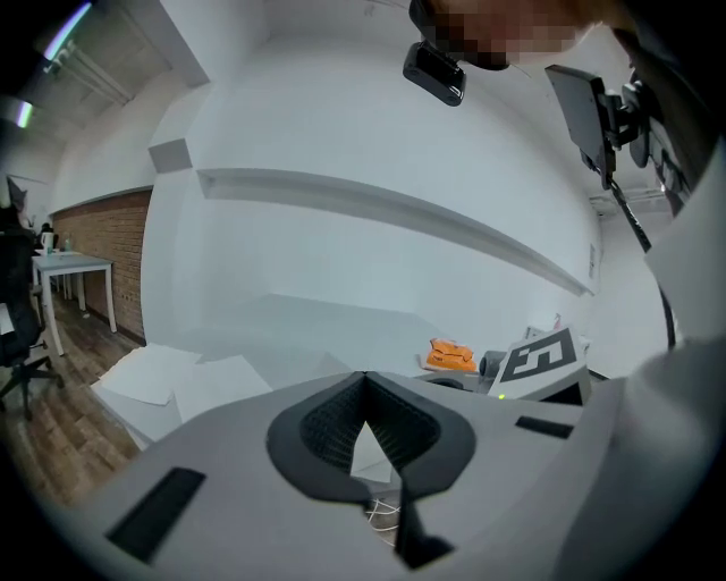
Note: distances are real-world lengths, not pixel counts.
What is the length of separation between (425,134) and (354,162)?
553 millimetres

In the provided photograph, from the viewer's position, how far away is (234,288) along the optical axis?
96.0 centimetres

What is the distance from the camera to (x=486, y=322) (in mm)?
1275

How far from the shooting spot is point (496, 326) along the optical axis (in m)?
1.30

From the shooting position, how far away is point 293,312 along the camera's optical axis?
2.432 feet

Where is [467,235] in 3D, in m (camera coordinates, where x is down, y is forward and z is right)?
(-0.404, 1.147, 0.792)

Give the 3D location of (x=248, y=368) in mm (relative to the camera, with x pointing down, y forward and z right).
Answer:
(174, 313, -249)

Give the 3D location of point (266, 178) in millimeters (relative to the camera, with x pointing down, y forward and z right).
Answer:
(-692, 880, -610)

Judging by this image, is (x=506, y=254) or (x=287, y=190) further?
(x=506, y=254)

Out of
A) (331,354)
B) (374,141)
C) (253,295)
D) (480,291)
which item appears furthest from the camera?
(480,291)

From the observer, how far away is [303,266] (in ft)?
3.32

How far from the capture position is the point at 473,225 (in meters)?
1.07

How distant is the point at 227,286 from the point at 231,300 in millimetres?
95

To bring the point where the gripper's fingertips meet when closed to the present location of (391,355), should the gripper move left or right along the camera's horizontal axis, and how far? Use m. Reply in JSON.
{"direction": "right", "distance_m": 0.084}

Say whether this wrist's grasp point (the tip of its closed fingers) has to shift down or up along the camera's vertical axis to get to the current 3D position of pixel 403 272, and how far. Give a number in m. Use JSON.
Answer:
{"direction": "up", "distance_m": 0.158}

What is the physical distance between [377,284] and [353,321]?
15.19 inches

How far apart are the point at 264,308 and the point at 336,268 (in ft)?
1.59

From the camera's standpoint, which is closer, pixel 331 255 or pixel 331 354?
pixel 331 354

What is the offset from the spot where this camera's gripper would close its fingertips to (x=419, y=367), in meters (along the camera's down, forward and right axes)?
(0.186, 0.370, 0.162)

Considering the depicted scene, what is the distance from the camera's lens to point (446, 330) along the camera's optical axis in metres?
1.22

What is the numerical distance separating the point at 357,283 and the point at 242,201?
93.2cm

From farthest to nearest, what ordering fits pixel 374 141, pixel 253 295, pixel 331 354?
pixel 253 295, pixel 374 141, pixel 331 354

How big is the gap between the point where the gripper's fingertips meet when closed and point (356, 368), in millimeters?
348

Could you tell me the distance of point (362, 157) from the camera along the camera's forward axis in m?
0.83

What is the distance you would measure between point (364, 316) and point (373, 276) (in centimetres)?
29.0

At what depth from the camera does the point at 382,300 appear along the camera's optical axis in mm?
1113

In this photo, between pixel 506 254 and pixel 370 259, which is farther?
pixel 506 254
